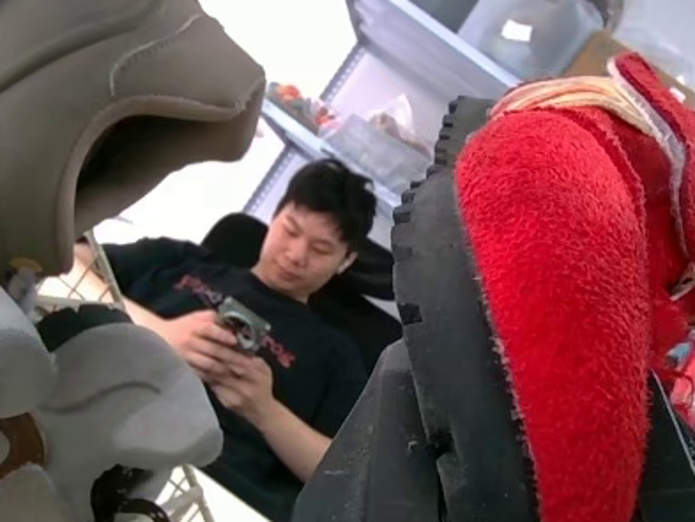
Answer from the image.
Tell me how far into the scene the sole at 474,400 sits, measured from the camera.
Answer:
Estimated at 5.9 centimetres.
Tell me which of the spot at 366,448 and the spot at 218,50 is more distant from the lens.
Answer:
That would be the spot at 218,50.
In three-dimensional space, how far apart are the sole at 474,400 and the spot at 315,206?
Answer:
They're about 119.0 centimetres apart.
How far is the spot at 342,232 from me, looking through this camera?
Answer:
The camera is 125.9 centimetres from the spot at 342,232.
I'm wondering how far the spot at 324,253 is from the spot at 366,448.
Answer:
Close to 119.9 centimetres.
